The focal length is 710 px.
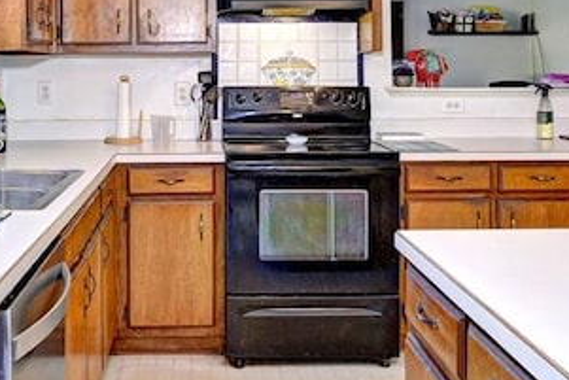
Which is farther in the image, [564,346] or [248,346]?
[248,346]

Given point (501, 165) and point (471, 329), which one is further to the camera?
point (501, 165)

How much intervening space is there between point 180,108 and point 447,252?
7.92ft

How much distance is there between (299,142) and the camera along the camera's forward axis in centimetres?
336

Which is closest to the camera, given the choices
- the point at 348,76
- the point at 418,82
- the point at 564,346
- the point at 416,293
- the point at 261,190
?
the point at 564,346

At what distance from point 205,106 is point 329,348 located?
4.34ft

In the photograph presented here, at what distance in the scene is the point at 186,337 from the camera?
3.16 meters

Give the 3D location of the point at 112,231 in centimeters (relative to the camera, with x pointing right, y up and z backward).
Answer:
(-71, -17, -288)

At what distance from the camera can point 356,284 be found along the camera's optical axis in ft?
10.2

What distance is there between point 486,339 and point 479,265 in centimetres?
18

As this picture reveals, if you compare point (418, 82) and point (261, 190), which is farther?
point (418, 82)

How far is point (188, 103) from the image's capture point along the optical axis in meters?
3.63

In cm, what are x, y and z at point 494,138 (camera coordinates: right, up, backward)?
(107, 27, -377)

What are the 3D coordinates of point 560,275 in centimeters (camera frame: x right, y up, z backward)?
(47, -14, -128)

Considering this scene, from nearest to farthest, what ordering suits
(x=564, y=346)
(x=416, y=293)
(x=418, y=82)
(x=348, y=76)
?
(x=564, y=346) < (x=416, y=293) < (x=348, y=76) < (x=418, y=82)

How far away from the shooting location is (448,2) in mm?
8119

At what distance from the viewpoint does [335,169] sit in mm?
3046

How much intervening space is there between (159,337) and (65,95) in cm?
133

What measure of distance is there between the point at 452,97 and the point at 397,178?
93 cm

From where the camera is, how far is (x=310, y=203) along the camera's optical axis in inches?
120

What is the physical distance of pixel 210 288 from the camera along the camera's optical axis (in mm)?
3119

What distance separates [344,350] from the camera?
3118 millimetres

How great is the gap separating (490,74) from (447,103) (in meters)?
4.74
